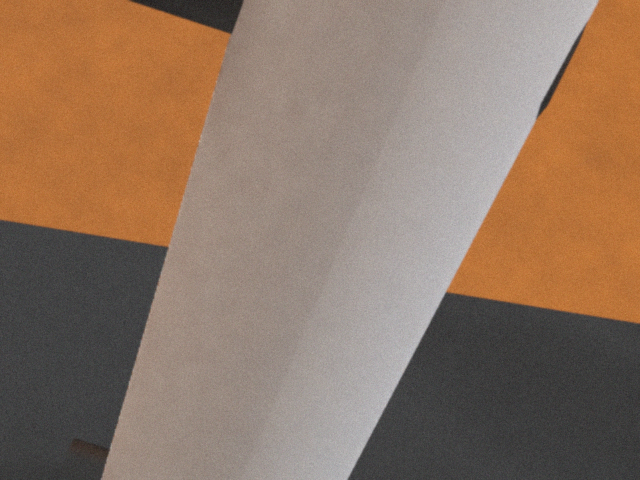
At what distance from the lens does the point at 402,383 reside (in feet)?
3.096

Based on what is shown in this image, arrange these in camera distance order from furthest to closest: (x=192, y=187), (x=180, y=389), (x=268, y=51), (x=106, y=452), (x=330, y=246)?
(x=106, y=452) > (x=180, y=389) > (x=192, y=187) > (x=330, y=246) > (x=268, y=51)

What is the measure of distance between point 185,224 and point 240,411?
0.062 meters

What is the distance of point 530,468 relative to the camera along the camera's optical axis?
0.937 metres

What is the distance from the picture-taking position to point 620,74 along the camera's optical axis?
218.1 cm

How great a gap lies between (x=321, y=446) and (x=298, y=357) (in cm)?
5.8

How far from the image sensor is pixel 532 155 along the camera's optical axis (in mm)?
2117

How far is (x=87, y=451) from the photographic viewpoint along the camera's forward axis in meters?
0.773

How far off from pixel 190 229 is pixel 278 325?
3.6 cm

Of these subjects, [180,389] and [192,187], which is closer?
[192,187]

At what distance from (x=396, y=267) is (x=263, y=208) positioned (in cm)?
3.7

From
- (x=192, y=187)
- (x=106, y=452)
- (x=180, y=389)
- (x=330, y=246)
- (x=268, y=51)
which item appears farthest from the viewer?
(x=106, y=452)

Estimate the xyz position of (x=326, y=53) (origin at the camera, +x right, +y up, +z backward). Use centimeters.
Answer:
(0.1, 4.1, -44.2)

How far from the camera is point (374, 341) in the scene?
53.9 cm

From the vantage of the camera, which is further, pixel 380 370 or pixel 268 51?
pixel 380 370

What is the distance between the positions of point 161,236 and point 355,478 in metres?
1.099

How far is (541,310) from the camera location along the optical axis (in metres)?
0.973

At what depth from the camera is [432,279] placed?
52.2 cm

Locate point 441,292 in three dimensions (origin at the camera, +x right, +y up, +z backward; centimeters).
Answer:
(3.3, -1.4, -54.9)

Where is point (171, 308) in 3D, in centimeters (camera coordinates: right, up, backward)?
(-4.2, -2.0, -57.0)

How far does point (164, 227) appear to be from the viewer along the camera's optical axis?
78.86 inches

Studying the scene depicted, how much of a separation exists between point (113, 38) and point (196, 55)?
8.8 cm

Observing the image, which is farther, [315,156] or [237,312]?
[237,312]
